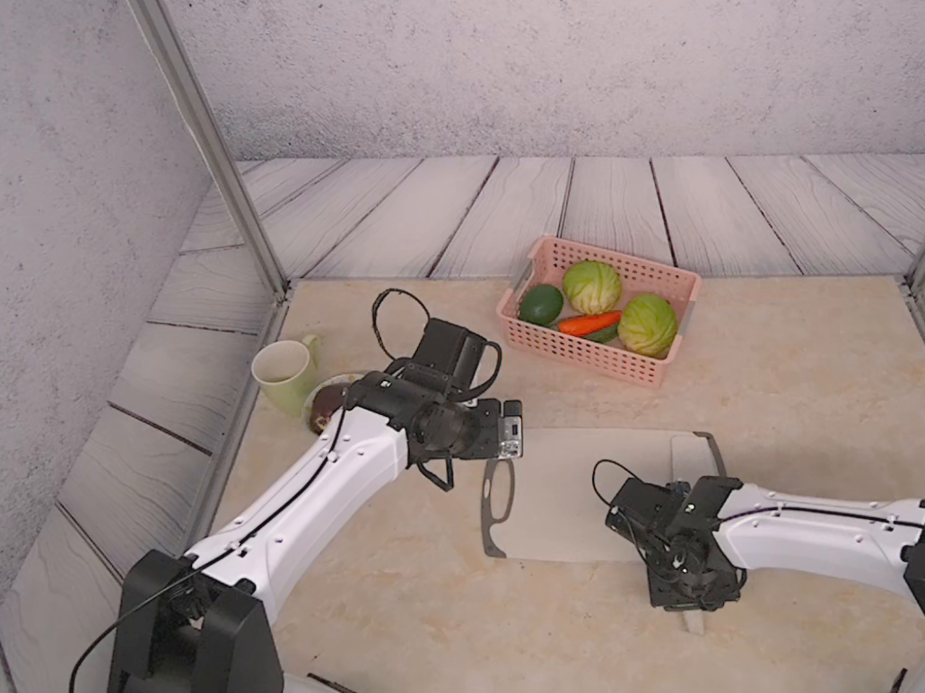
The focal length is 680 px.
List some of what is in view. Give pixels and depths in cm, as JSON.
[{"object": "white cutting board grey rim", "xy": [576, 473], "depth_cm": 75.0}, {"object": "green avocado", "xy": [540, 303], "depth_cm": 114.4}, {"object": "orange carrot", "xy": [578, 327], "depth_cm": 112.9}, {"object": "pink plastic basket", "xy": [551, 258], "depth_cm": 122.1}]
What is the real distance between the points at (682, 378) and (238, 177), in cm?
78.7
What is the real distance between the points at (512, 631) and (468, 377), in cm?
36.4
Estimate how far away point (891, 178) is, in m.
1.114
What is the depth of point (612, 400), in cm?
107.3
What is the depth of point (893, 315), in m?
1.192
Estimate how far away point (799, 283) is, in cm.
124.2
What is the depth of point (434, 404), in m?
0.606
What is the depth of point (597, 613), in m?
0.857
